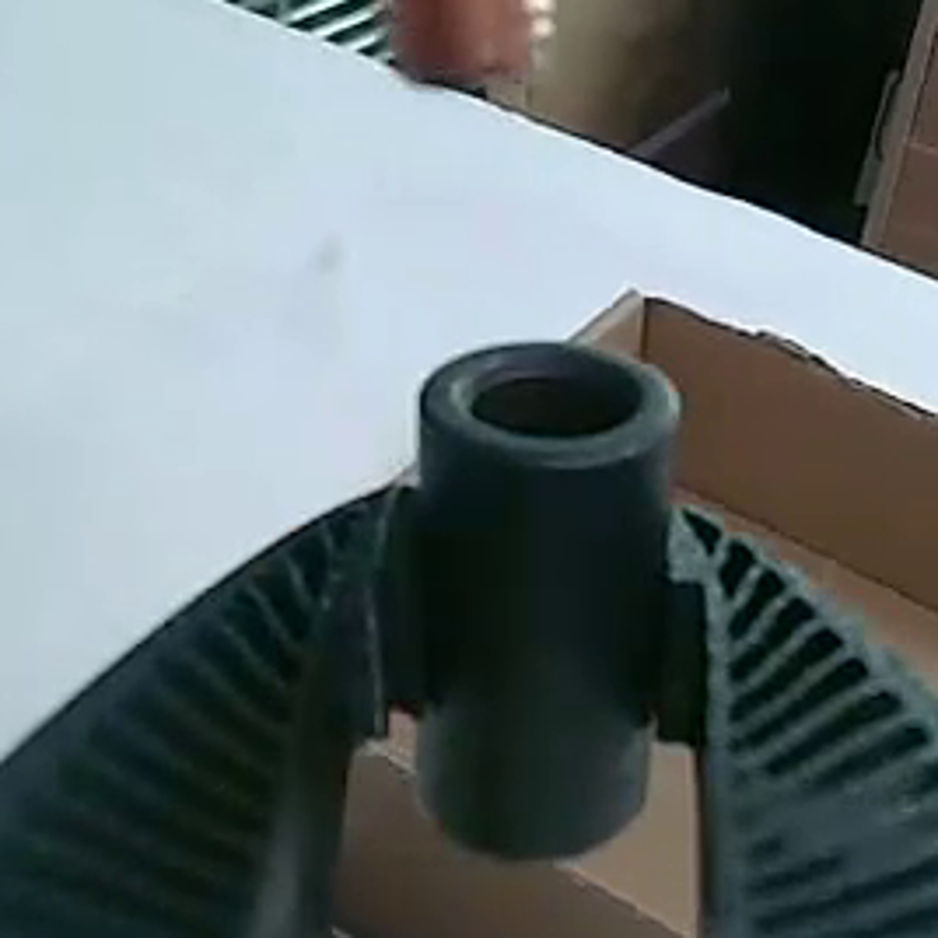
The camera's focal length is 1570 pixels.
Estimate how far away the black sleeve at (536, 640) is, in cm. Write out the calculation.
Actual size ≈ 4.6 cm
Endpoints: (521, 344), (548, 861)
Size in pixels = √((548 − 521)² + (861 − 344)²) = 518 px
Distance = focal length × actual size ÷ size in pixels = 1570 × 4.6 ÷ 518 = 13.9 cm
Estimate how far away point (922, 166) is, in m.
1.248
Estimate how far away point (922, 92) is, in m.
1.221
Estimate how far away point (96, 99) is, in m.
0.543
